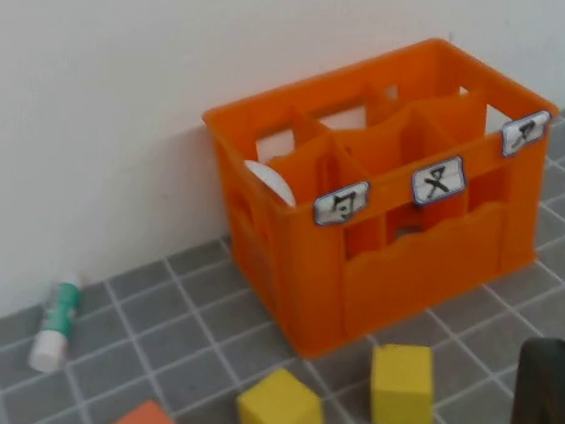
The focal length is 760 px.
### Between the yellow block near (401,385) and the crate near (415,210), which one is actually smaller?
the yellow block

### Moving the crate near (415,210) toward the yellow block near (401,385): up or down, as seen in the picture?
down

